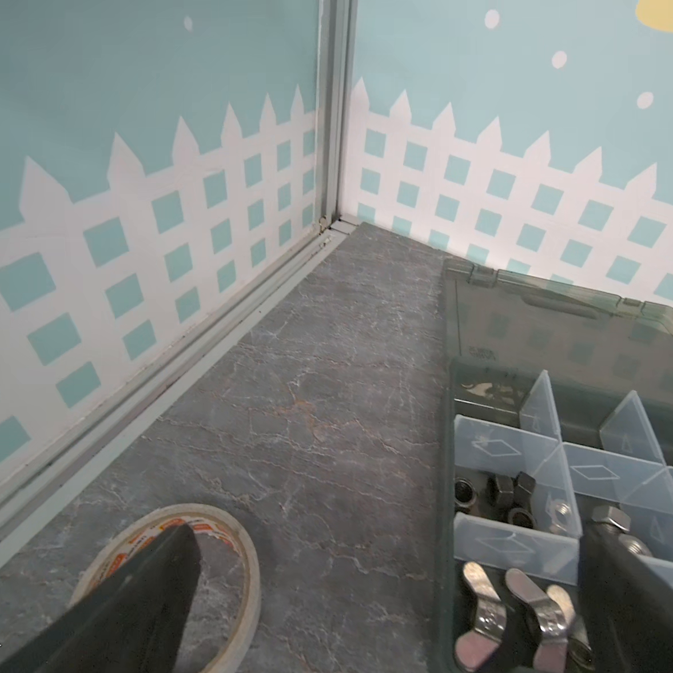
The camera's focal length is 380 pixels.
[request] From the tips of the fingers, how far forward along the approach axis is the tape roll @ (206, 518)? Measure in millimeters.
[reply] 95
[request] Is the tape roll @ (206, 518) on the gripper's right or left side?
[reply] left
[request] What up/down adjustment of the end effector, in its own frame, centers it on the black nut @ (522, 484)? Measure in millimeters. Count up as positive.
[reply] -126
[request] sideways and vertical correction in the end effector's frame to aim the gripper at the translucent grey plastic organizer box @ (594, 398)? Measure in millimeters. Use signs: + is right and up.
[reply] [+182, -105]
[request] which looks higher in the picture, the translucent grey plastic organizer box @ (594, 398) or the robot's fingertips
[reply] The translucent grey plastic organizer box @ (594, 398).
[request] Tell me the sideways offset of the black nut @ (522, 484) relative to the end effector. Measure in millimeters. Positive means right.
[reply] +102
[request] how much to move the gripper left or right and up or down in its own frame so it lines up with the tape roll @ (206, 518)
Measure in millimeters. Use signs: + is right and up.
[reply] [-102, -105]
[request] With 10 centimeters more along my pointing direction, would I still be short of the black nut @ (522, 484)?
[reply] Yes.
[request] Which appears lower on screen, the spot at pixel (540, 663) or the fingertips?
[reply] The spot at pixel (540, 663).
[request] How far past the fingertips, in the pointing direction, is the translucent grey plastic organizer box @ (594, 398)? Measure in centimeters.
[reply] 20.2
